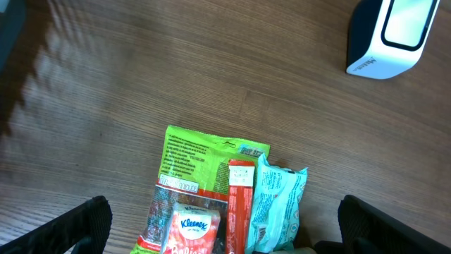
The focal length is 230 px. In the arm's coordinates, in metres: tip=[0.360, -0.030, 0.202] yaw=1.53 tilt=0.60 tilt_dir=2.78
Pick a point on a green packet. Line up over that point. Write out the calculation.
Green packet: pixel (198, 152)
Going straight down, the gripper lands at: (191, 171)
Error right in the image ≈ 0.008 m
Error up in the image ≈ 0.024 m
Image right, in the arm's axes = (cos(yaw), sin(yaw)) = (cos(1.53), sin(1.53)) = (0.041, 0.999)
Image up, in the arm's axes = (-sin(yaw), cos(yaw)) = (-0.999, 0.041)
Move = error right · image right + error up · image up = 0.008 · (0.041, 0.999) + 0.024 · (-0.999, 0.041) = (-0.024, 0.009) m
Target = tip + move = (0.360, -0.030) + (-0.024, 0.009) = (0.336, -0.021) m
Length of the move = √((-0.024)² + 0.009²) = 0.026 m
Lined up to begin with (within 0.02 m)? 0.026 ≥ 0.02, so no
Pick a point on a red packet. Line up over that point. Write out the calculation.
Red packet: pixel (242, 168)
Going straight down, the gripper lands at: (191, 171)
Error right in the image ≈ 0.063 m
Error up in the image ≈ 0.005 m
Image right, in the arm's axes = (cos(yaw), sin(yaw)) = (cos(1.53), sin(1.53)) = (0.041, 0.999)
Image up, in the arm's axes = (-sin(yaw), cos(yaw)) = (-0.999, 0.041)
Move = error right · image right + error up · image up = 0.063 · (0.041, 0.999) + 0.005 · (-0.999, 0.041) = (-0.002, 0.063) m
Target = tip + move = (0.360, -0.030) + (-0.002, 0.063) = (0.358, 0.033) m
Length of the move = √((-0.002)² + 0.063²) = 0.063 m
Lined up to begin with (within 0.02 m)? 0.063 ≥ 0.02, so no
